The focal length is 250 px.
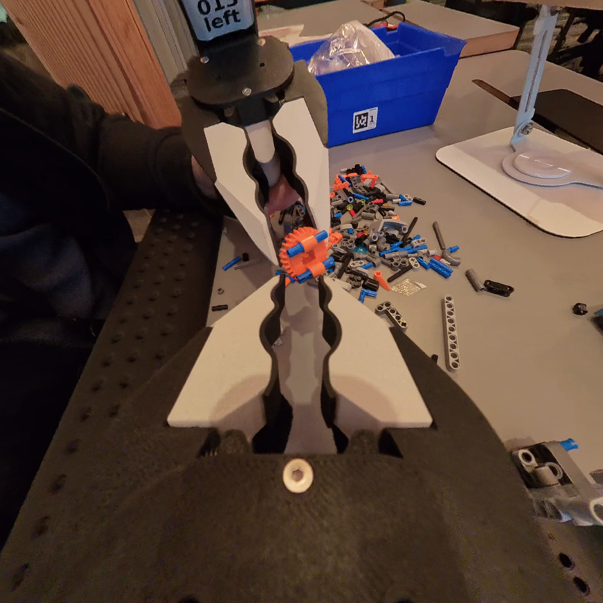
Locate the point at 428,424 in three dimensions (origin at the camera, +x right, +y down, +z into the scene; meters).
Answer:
(0.032, 0.031, 0.063)

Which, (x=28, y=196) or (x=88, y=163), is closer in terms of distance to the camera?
(x=28, y=196)

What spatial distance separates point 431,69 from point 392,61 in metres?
0.068

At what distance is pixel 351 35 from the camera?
428mm

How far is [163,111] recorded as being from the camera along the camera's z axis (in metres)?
0.636

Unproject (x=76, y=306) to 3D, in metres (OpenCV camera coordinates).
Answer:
(-0.229, 0.005, 0.257)

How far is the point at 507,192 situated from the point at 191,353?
15.71 inches

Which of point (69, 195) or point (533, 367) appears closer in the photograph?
point (533, 367)

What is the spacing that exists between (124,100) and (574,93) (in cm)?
89.4

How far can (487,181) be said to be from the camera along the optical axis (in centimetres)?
32.7

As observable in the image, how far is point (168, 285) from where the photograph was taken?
26.3 centimetres

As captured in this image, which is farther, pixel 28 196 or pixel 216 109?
pixel 28 196

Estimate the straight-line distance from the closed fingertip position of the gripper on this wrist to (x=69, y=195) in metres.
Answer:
0.264

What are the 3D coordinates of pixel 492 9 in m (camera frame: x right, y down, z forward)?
(1.344, -2.055, 1.783)

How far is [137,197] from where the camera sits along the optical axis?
328 millimetres

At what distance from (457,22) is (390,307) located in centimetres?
99.5

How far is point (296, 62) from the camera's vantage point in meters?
0.172

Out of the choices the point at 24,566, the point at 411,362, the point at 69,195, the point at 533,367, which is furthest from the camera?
the point at 69,195

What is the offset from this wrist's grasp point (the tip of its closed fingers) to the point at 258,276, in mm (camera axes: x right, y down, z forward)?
(-49, -14, 132)

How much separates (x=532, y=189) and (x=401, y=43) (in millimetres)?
412

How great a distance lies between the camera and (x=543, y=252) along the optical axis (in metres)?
0.257

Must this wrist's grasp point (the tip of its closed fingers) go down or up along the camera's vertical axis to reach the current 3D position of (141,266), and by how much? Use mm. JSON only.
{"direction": "up", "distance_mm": 25}

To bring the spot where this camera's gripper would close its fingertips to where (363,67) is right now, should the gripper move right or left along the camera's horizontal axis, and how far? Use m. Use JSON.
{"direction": "right", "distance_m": 0.085}

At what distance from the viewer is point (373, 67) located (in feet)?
1.156

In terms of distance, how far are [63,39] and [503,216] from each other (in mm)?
831

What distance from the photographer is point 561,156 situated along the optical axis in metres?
0.333

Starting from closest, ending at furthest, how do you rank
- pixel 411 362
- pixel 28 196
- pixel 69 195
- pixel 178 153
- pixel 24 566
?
pixel 411 362 → pixel 24 566 → pixel 28 196 → pixel 69 195 → pixel 178 153
